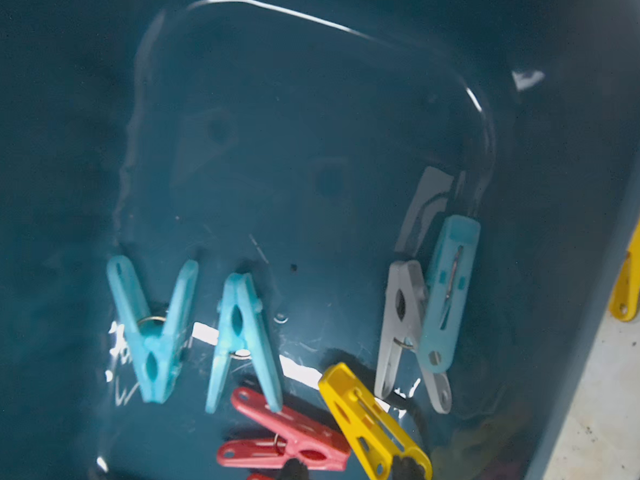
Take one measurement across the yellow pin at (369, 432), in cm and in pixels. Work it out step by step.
Real size ≈ 2.1 cm
Edges: (352, 448), (390, 415)
Apparent size = sqrt((390 - 352)^2 + (448 - 415)^2) = 50 px
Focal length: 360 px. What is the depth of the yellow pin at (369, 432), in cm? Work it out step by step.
Depth = focal length * real size / apparent size = 360 * 2.1 / 50 = 15.1 cm
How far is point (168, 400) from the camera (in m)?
0.16
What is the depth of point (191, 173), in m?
0.14
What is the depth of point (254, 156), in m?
0.14
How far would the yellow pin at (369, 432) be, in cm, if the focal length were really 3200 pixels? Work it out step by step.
Depth = focal length * real size / apparent size = 3200 * 2.1 / 50 = 134.4 cm
